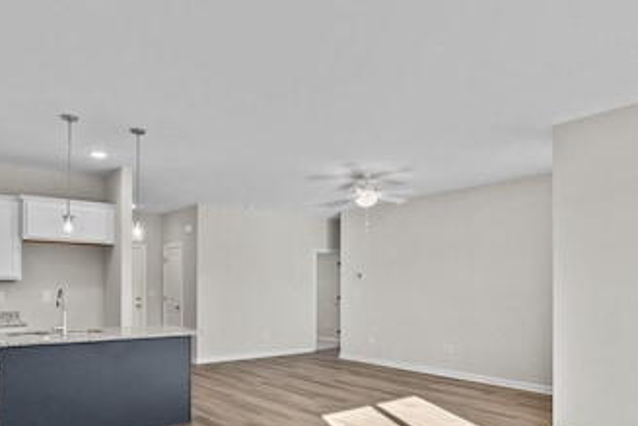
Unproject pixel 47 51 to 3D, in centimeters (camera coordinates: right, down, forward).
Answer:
(-172, -98, 323)

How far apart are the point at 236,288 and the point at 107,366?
14.5ft

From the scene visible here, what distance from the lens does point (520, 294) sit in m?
6.52

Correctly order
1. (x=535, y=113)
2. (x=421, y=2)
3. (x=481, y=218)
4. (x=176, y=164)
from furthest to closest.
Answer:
(x=481, y=218)
(x=176, y=164)
(x=535, y=113)
(x=421, y=2)

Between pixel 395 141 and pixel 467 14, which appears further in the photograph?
pixel 395 141

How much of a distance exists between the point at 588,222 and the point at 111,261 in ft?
17.1

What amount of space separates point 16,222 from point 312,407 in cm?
392

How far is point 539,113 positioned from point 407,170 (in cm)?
204

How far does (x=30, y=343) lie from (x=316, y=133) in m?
3.08

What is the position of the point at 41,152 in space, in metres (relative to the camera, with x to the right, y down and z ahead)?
(-3.01, -0.60, 5.36)

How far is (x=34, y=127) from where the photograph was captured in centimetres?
460

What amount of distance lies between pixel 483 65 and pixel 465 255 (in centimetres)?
423

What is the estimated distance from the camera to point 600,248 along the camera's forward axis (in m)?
4.16

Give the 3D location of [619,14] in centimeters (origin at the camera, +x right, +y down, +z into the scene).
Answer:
(160, -102, 289)

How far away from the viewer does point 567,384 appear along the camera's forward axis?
4177 mm

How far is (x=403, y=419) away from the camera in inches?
185

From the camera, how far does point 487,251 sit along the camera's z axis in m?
6.96

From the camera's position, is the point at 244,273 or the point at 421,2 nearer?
the point at 421,2

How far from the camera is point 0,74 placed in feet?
11.6

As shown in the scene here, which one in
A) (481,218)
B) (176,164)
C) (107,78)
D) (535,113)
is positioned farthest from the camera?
(481,218)

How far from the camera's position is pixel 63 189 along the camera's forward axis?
6169mm

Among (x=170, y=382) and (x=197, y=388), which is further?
(x=197, y=388)

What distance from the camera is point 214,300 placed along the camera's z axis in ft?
27.0
